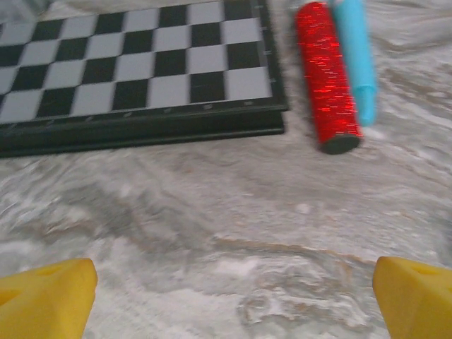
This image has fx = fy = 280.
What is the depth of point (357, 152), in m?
0.28
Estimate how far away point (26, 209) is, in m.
0.28
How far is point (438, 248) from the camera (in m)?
0.24
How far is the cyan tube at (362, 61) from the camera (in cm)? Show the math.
Actual size ≈ 3.0 cm
Opposite edges: (345, 65), (372, 59)
Apparent size = √((372 - 345)² + (65 - 59)²) = 28 px
Depth = focal length · actual size / apparent size = 280 · 3.0 / 28 = 30.0 cm
